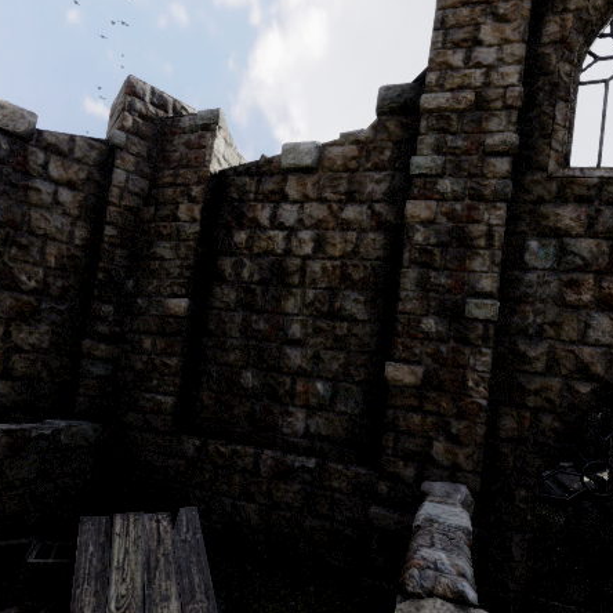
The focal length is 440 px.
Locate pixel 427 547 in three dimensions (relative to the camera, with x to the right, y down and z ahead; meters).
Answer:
(0.85, 1.69, 2.95)

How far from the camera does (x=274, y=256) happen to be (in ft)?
24.5

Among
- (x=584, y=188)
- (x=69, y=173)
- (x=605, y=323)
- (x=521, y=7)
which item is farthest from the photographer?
(x=69, y=173)

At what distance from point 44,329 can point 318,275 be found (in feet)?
15.2

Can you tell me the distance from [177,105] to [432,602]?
886cm

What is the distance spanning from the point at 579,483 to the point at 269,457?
8772 mm

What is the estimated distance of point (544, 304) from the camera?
241 inches

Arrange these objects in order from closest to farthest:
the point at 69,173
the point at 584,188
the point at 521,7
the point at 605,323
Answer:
the point at 605,323
the point at 584,188
the point at 521,7
the point at 69,173

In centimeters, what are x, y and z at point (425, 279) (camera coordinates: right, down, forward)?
(166, -34, 632)

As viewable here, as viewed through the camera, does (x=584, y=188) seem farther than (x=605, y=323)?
Yes

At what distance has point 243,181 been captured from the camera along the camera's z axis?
7.97 m

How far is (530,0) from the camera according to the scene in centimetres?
691

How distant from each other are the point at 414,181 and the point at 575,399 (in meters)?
3.67

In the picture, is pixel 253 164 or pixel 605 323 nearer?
pixel 605 323

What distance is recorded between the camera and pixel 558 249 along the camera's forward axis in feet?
20.6

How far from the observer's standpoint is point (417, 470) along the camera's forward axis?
579 centimetres

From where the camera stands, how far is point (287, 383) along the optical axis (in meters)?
6.94

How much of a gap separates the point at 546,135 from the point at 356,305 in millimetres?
3512

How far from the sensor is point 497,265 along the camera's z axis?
20.0 ft

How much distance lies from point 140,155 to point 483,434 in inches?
286

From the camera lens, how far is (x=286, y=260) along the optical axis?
7.39 m

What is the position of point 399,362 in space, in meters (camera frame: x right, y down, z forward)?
(1.30, 0.80, 6.17)

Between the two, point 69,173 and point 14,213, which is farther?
point 69,173
